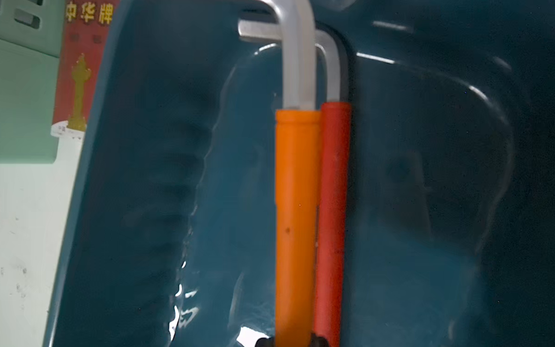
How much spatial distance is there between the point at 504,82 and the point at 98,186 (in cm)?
16.5

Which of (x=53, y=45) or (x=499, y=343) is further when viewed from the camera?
(x=53, y=45)

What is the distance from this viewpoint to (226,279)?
0.170m

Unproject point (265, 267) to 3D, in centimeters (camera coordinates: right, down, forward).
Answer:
(-0.6, 4.6, 16.1)

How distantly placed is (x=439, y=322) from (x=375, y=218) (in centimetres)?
4.9

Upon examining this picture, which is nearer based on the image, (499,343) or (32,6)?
(499,343)

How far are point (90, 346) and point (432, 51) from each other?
0.195m

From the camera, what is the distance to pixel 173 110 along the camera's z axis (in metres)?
0.147

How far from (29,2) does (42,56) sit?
29 millimetres

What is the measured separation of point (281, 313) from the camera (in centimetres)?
7.7

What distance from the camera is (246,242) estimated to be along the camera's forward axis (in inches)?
6.50

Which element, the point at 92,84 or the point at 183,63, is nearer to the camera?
the point at 183,63

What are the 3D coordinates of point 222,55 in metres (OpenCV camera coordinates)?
(-0.027, -0.055, 0.155)

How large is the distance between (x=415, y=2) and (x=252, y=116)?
0.087 meters

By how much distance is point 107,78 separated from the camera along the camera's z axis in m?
0.120

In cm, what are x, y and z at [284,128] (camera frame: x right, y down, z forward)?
(0.2, -1.0, 7.3)

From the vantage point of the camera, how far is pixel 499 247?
0.120 metres

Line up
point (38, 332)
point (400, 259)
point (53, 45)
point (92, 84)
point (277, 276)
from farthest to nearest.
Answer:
point (38, 332), point (53, 45), point (92, 84), point (400, 259), point (277, 276)

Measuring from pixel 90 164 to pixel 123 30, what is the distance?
5.0 cm

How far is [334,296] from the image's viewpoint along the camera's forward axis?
140 millimetres

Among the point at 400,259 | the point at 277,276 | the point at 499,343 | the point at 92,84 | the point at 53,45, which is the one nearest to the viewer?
the point at 277,276

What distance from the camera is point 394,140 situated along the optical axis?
138 millimetres

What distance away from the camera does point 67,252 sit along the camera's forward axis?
0.418ft
